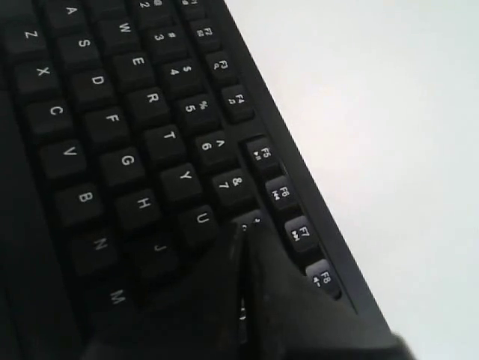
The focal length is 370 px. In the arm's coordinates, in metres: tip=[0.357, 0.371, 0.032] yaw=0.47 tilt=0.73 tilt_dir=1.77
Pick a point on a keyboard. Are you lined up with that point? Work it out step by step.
Keyboard: pixel (147, 139)
Spot straight below the gripper: (227, 272)
Offset right in the image ~ -0.035 m
Offset up in the image ~ 0.052 m
Image right, in the arm's axes = (cos(yaw), sin(yaw)) = (cos(0.47), sin(0.47)) = (0.892, 0.453)
Image up, in the arm's axes = (-sin(yaw), cos(yaw)) = (-0.453, 0.892)
Move = offset right * image right + offset up * image up = -0.035 * (0.892, 0.453) + 0.052 * (-0.453, 0.892) = (-0.055, 0.031) m
Goal = tip + move = (0.357, 0.371) + (-0.055, 0.031) = (0.302, 0.402) m
Length of the move = sqrt((-0.055)**2 + 0.031**2) = 0.063 m
Lined up (within 0.02 m)? 0.063 >= 0.02, so no
